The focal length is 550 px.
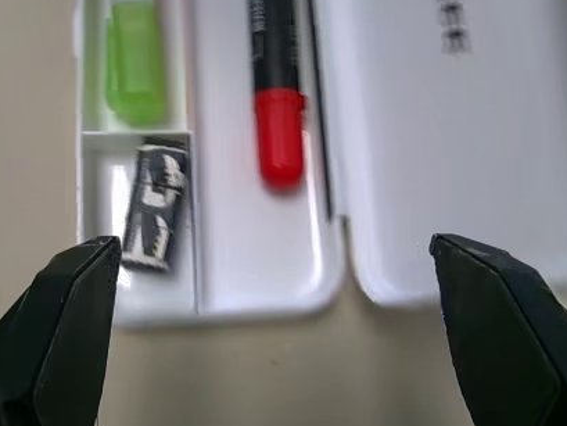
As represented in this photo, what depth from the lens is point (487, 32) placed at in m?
0.15

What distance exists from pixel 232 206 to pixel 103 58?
0.07 m

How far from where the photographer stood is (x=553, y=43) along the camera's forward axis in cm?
13.5

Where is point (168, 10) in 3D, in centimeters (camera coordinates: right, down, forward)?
(-4.2, -7.3, 19.6)

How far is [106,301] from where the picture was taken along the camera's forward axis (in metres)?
0.11

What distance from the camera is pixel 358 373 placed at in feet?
0.61

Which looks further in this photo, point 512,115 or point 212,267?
point 212,267

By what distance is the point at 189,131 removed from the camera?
182 mm

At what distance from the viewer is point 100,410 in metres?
0.17

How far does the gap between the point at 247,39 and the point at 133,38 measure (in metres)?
0.04

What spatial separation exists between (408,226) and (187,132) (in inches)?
3.04

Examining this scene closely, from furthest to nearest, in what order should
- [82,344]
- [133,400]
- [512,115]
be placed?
[133,400], [512,115], [82,344]

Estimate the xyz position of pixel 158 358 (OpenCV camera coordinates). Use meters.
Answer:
(-0.041, 0.047, 0.174)

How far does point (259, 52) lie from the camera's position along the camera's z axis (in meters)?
0.19

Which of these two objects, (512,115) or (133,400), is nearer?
(512,115)

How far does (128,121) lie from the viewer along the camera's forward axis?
0.595ft

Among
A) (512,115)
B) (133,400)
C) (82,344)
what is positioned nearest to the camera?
(82,344)

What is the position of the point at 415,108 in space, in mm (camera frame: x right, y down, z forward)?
(39, -31, 170)

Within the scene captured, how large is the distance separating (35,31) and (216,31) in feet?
0.21

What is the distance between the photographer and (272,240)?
0.18 metres

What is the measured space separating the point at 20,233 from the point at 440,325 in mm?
147
